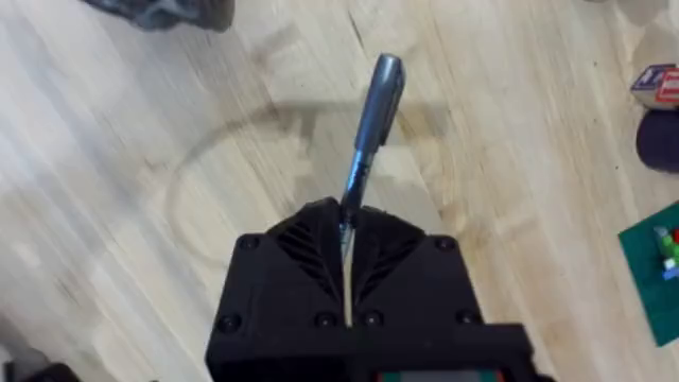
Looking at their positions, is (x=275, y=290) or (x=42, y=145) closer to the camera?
(x=275, y=290)

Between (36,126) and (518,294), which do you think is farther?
(518,294)

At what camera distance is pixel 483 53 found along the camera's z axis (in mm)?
347

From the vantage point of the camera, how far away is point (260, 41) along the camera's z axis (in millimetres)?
321

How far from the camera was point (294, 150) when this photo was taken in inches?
13.62

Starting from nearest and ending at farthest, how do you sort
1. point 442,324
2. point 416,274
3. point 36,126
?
point 442,324, point 416,274, point 36,126

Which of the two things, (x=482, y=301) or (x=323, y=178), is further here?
(x=482, y=301)

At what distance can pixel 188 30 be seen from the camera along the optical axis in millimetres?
313

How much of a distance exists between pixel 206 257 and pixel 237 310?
0.806 feet

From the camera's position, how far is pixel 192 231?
0.352m

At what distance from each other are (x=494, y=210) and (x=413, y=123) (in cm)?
12.3

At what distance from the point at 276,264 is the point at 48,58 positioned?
28.9 centimetres

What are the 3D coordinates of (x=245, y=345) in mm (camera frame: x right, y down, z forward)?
(-30, 48, 117)

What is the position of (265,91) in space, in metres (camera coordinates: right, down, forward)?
(-0.066, -0.080, 0.331)

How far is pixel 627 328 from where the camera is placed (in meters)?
0.439

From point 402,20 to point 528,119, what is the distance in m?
0.151

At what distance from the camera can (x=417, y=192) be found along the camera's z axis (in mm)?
370

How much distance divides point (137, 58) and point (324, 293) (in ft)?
0.904

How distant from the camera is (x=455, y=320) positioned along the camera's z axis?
0.128 m

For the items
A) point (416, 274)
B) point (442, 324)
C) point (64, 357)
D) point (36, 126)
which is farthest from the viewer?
point (64, 357)

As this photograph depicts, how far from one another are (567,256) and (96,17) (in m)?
0.486

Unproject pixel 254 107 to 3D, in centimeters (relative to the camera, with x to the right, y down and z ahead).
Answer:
(-7.7, -6.7, 33.3)

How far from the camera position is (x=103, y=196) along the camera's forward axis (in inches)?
13.18
